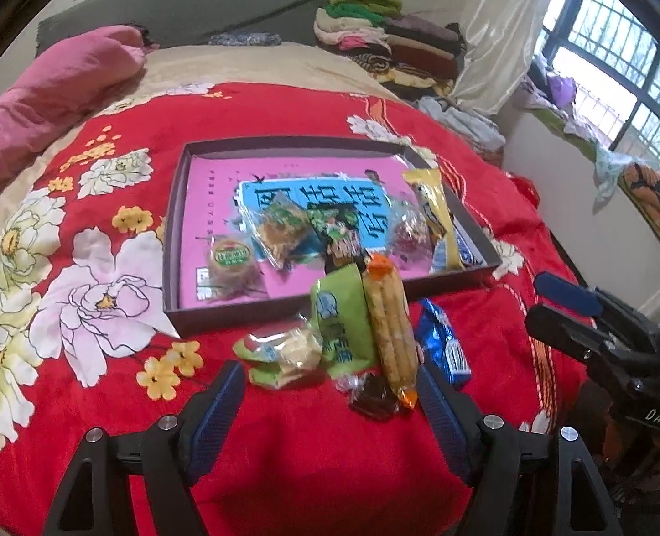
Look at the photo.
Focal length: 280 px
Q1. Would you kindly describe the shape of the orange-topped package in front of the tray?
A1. It is long and narrow, like a slim stick.

Q2. Camera-to-pixel <187, 108> range? Report lengths in mm. No need to be exact.
A2. around 397 millimeters

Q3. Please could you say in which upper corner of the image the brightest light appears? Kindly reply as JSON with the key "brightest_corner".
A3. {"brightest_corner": "upper right"}

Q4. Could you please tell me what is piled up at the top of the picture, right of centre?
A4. A stack of folded fabrics

Q5. In this photo, does pixel <268, 257> lie less than 400 millimeters from the point the shot was taken from? Return a boolean.
A5. true

